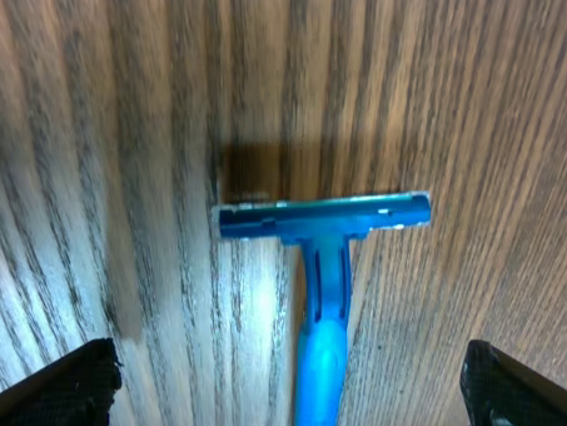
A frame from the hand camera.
**What's the z-distance of the blue razor near (322, 242) from the camera? Use centimetres. Round it. Use a full sentence.**
Looking through the camera, the blue razor near (322, 242) is about 8 centimetres away.

**Do you think pixel (378, 58) or pixel (59, 316) is closer to the camera? Use a full sentence.**
Out of pixel (378, 58) and pixel (59, 316), closest to the camera is pixel (378, 58).

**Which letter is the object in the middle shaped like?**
The letter T

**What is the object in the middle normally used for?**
Shaving hair

**What's the z-distance of pixel (145, 272) from the camera? Use centimetres. Round it. Use a full sentence.**
Along the camera's viewing axis, pixel (145, 272) is 9 centimetres out.

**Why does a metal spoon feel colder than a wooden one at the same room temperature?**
Metal conducts heat away from your hand faster than wood does.

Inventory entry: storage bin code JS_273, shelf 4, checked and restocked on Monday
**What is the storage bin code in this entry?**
JS_273

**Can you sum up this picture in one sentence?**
A blue razor lies on a wood-grain surface, with two dark gripper tips at the lower corners.

